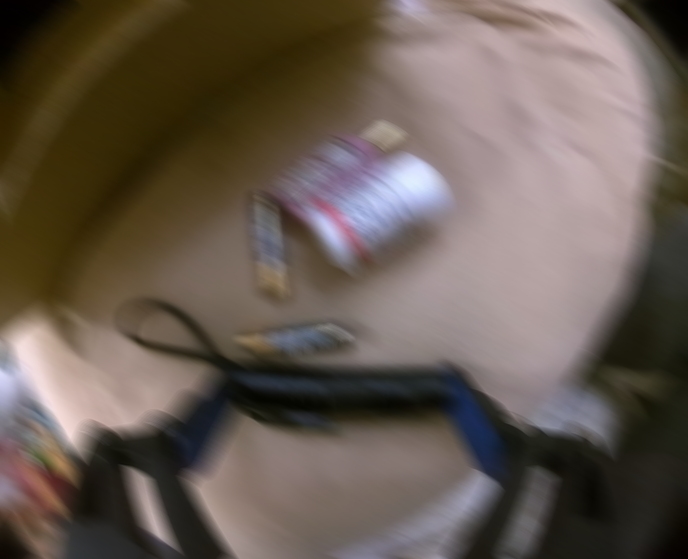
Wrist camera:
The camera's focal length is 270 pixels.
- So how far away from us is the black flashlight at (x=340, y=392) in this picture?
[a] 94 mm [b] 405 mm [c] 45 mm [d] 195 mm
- a
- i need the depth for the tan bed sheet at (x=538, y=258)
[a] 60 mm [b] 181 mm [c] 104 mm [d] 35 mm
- c
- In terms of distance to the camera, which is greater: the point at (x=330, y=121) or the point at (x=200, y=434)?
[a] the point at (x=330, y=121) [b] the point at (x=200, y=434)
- a
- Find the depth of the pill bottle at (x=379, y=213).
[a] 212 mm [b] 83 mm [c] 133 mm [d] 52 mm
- b
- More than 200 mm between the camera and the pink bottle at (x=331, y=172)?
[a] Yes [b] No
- b
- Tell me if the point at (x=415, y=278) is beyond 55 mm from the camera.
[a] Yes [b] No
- a
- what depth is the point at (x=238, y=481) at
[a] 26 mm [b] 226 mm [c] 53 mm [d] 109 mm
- d
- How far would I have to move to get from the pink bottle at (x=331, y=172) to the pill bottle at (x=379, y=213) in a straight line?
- 27 mm
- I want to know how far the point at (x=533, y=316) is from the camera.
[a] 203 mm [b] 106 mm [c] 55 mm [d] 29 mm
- b
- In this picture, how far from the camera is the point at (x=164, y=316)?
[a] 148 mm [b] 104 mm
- b
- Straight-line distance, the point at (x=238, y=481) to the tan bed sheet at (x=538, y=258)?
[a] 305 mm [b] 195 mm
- b
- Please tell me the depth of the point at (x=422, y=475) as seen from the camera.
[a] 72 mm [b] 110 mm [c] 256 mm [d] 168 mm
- b
